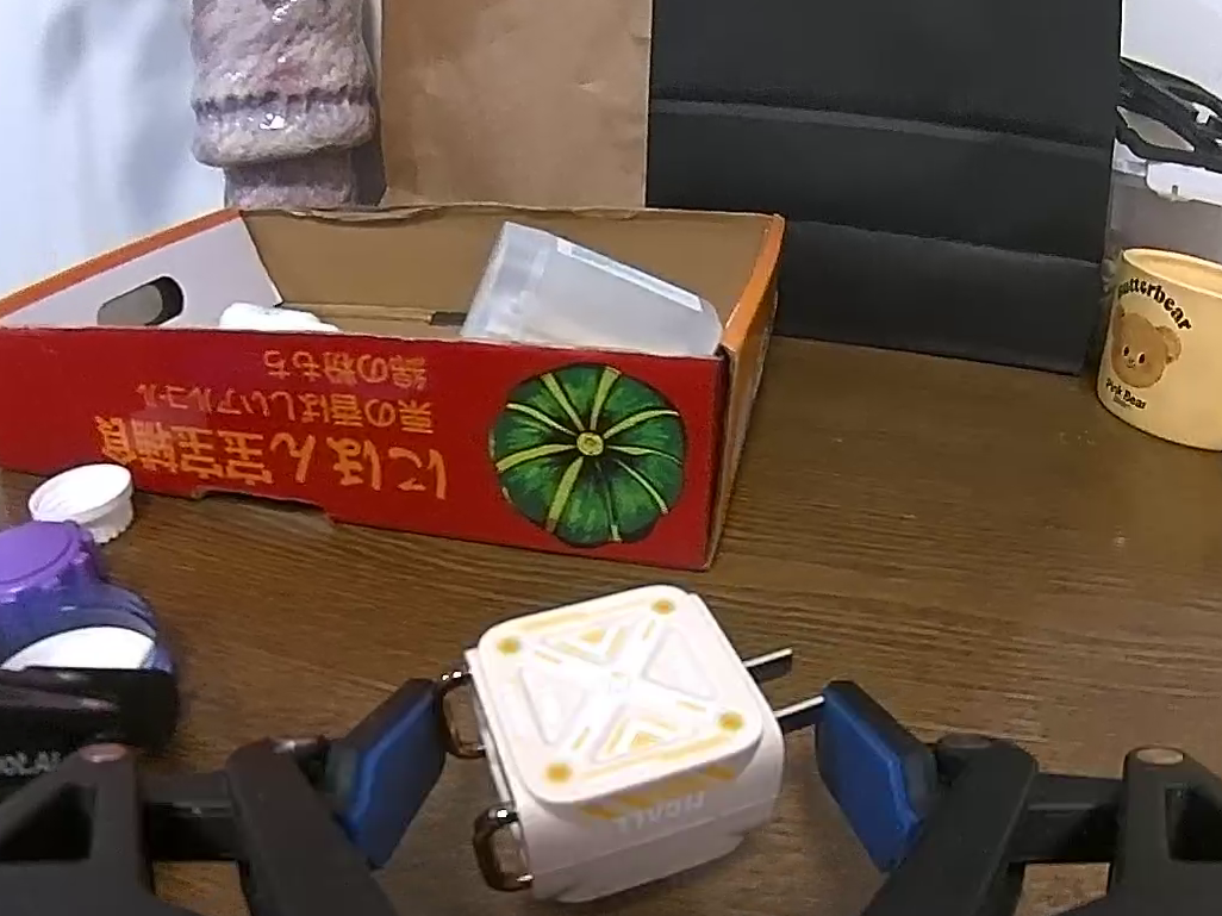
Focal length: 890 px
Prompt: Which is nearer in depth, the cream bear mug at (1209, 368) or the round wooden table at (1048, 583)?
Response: The round wooden table is in front.

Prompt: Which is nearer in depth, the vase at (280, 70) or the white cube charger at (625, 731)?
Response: The white cube charger is in front.

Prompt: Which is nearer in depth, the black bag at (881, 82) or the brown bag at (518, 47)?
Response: The black bag is in front.

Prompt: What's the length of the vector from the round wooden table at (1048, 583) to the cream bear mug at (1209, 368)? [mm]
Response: It comes to 176 millimeters.

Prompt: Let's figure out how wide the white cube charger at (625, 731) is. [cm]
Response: About 4.0 centimeters.

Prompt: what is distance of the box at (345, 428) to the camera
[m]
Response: That's 0.274 meters.

